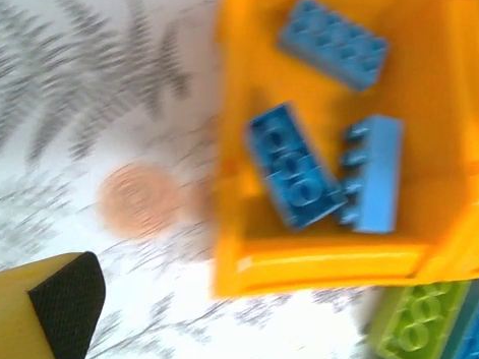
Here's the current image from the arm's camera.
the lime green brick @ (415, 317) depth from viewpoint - 8 inches
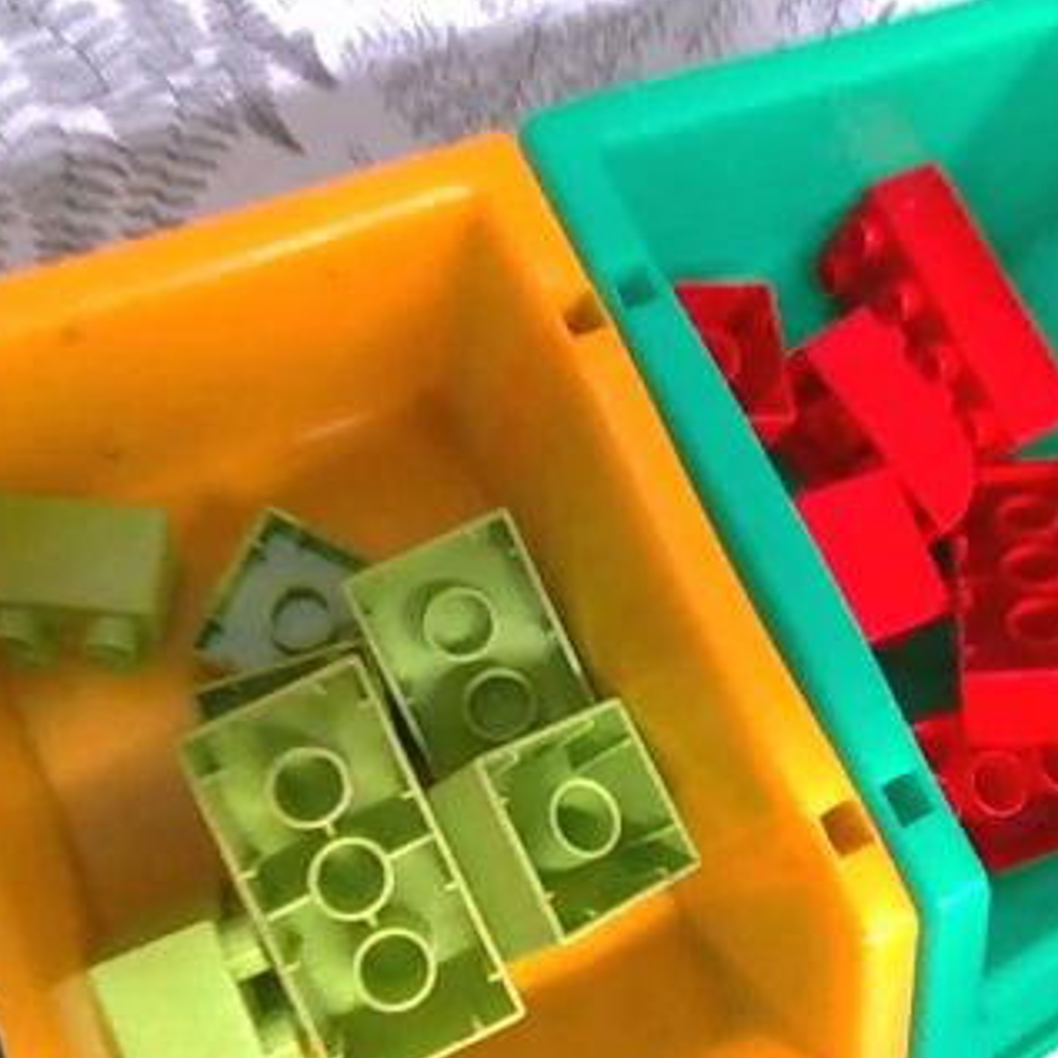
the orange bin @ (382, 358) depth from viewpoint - 10 inches
